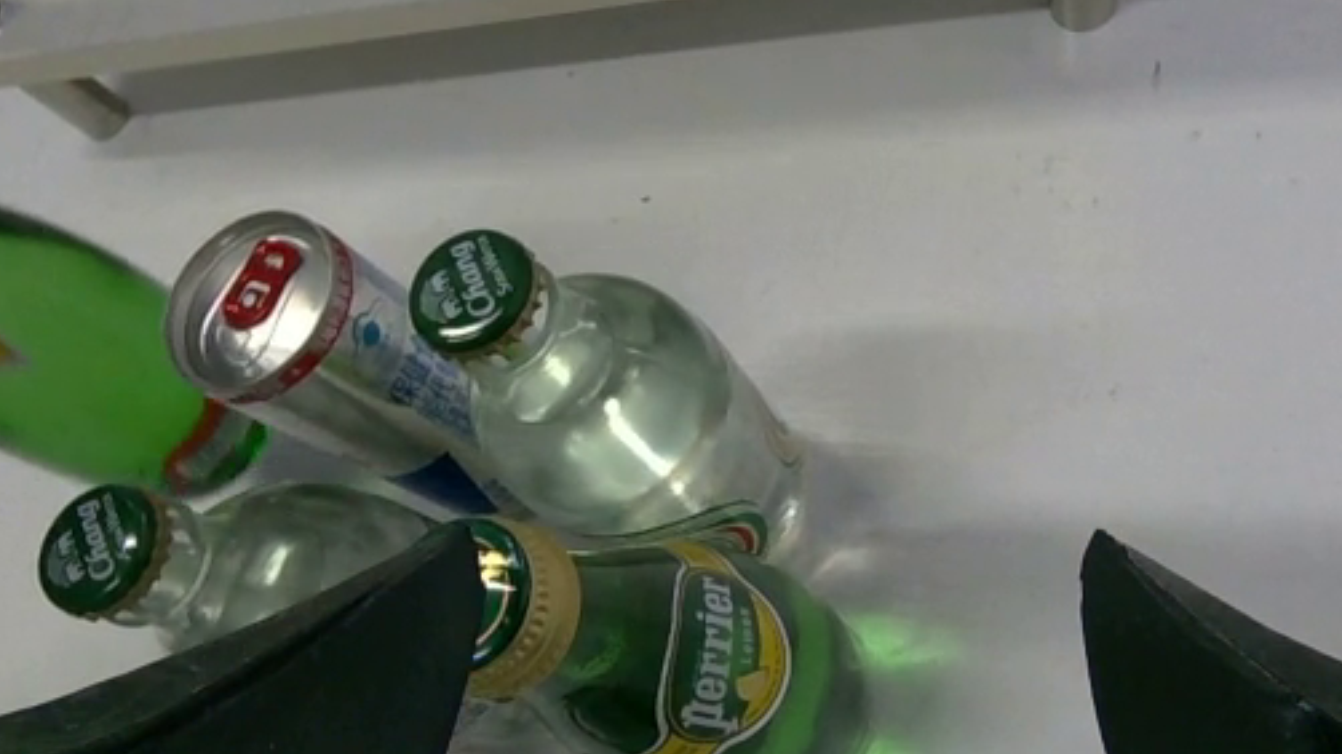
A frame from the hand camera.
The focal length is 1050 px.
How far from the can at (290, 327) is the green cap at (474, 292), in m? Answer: About 0.087 m, straight-line.
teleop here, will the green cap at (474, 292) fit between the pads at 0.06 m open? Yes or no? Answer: Yes
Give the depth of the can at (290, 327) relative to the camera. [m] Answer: Somewhere near 0.262 m.
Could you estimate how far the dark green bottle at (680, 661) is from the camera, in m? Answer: The dark green bottle at (680, 661) sits about 0.205 m away.
